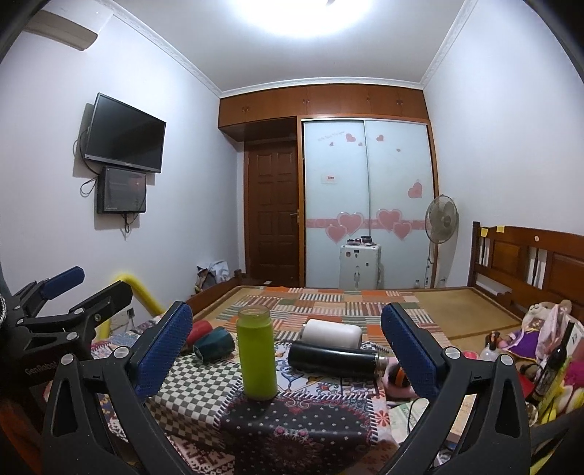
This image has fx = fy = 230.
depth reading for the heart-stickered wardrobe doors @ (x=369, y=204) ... 2.25 m
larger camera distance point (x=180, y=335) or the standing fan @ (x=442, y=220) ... The standing fan @ (x=442, y=220)
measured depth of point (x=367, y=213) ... 2.26 m
